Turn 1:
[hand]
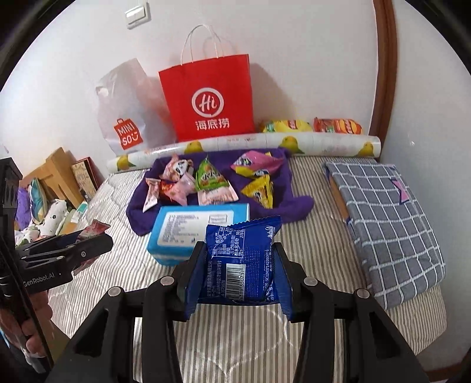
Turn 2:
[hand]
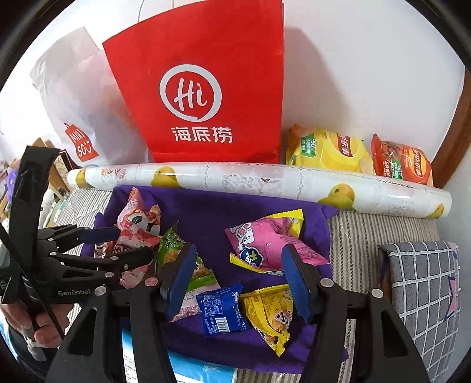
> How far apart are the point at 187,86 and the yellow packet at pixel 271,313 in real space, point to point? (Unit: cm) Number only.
26
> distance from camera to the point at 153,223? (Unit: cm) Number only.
22
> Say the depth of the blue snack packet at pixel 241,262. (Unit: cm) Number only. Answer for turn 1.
10
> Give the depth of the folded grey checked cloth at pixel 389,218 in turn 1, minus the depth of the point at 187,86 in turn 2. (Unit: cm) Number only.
9
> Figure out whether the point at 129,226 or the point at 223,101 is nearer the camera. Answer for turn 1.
point at 129,226
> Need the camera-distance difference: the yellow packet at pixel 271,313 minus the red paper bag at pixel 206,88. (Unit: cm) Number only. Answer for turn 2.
-4
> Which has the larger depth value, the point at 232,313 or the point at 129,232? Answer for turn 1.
point at 129,232
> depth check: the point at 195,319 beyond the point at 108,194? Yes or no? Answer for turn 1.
no
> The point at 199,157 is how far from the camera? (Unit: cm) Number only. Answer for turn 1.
46
